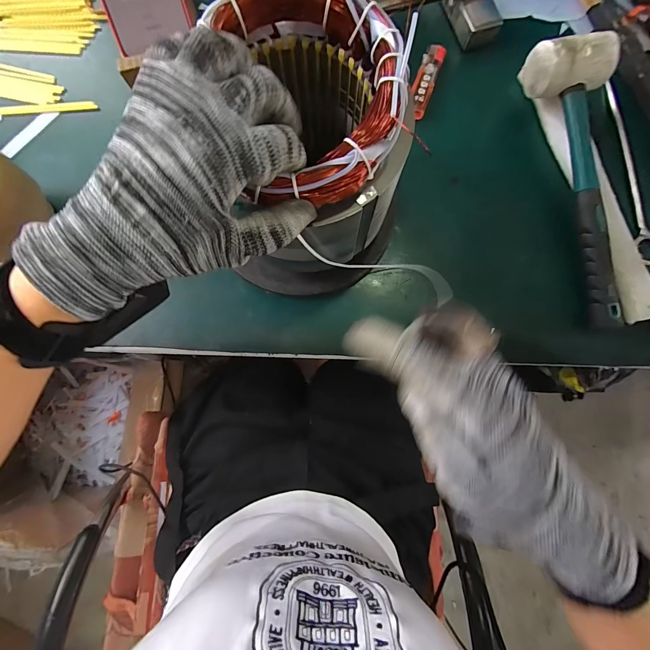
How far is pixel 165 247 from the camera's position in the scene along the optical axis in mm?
166

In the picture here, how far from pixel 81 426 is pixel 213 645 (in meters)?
0.85

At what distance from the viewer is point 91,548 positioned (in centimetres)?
44.8

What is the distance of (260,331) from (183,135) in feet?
0.74

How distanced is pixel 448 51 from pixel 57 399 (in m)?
1.03

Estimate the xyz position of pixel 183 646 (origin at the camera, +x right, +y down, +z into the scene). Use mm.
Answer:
(-78, 177, 185)

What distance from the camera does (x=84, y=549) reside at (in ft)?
1.45

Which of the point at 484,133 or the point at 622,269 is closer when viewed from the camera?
the point at 622,269

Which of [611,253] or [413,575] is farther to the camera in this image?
[413,575]

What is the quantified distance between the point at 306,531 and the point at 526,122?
1.610ft

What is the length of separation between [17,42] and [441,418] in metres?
0.60

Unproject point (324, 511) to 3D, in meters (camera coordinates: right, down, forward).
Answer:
(-0.001, 0.205, 0.369)

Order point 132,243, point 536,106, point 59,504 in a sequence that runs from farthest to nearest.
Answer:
point 59,504, point 536,106, point 132,243

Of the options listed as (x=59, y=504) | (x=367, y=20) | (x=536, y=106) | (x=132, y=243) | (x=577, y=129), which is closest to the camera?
(x=132, y=243)

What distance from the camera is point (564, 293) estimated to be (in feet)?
1.12

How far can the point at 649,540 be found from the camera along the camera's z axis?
3.296 ft

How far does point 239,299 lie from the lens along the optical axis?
35.0cm

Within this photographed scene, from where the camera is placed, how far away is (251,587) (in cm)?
21.8

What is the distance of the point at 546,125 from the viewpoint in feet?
1.22

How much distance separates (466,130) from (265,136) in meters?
0.32

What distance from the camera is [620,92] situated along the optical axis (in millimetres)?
366

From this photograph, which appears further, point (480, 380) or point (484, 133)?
point (484, 133)

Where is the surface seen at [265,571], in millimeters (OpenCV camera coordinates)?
(-42, 172, 235)
